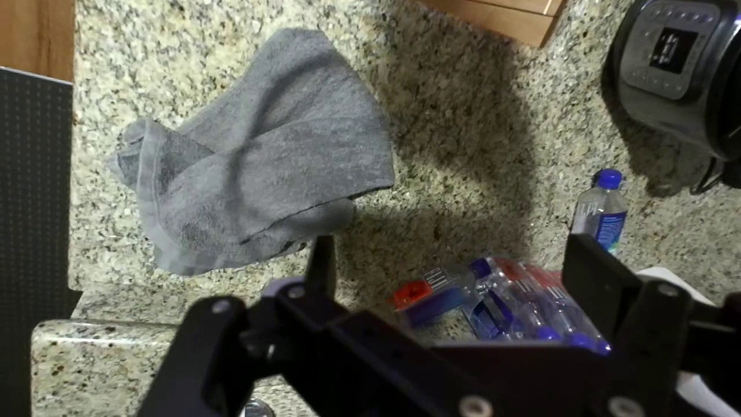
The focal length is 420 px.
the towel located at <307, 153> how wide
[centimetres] About 20.7 cm.
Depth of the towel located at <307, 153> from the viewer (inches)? 18.8 in.
